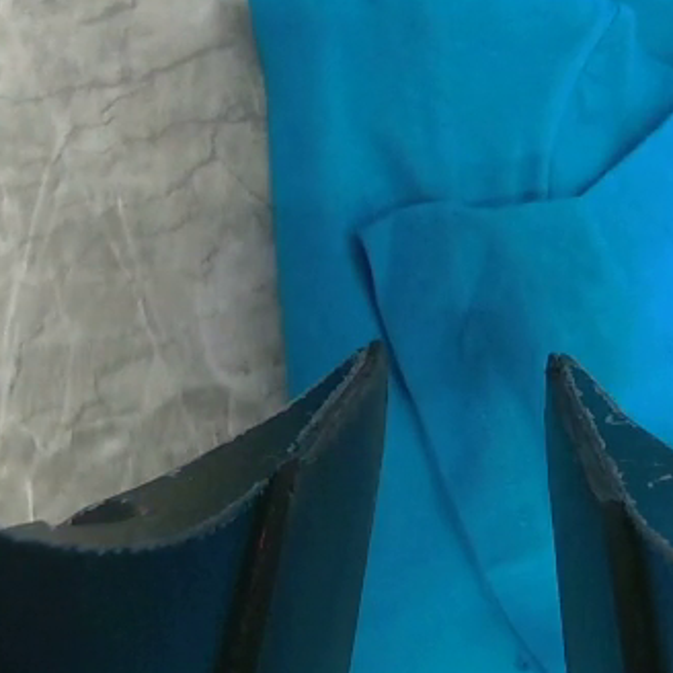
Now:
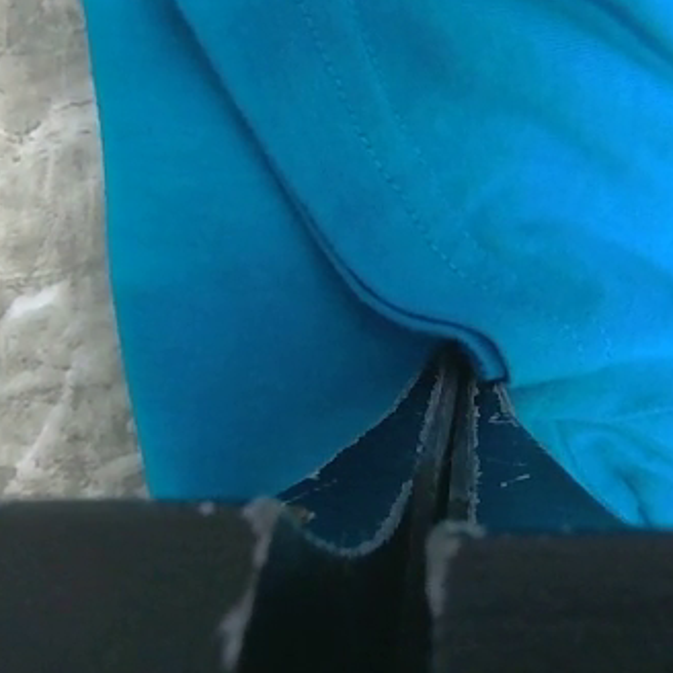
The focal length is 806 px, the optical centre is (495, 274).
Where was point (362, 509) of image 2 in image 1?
on the gripper
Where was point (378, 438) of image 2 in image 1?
on the gripper
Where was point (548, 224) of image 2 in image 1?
hidden
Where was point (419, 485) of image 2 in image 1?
on the gripper
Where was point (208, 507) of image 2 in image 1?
on the gripper
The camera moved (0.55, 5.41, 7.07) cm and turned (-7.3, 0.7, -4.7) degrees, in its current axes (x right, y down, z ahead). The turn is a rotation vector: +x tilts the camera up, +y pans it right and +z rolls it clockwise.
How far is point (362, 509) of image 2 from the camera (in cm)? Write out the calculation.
In image 1: it moves with the camera, so can't triangulate
Depth ≈ 7.7 cm
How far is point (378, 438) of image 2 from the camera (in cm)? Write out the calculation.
In image 1: it moves with the camera, so can't triangulate
Depth ≈ 9.9 cm
